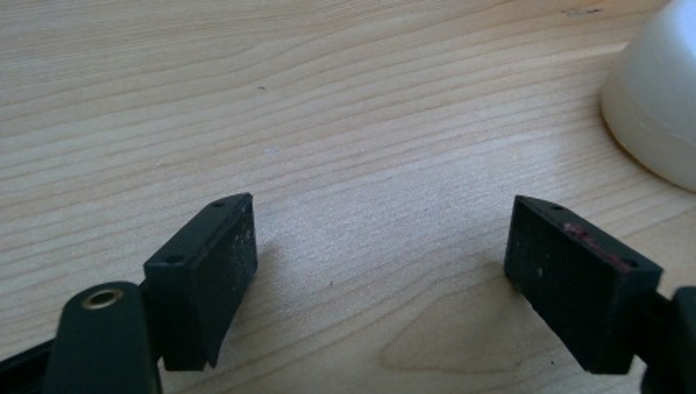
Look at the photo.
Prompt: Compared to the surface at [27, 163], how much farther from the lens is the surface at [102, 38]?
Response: 31 mm

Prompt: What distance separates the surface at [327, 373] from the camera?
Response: 90 mm

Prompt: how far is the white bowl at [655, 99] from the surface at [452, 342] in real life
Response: 96 mm

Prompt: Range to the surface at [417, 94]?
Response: 136 mm

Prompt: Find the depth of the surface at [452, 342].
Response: 94 mm

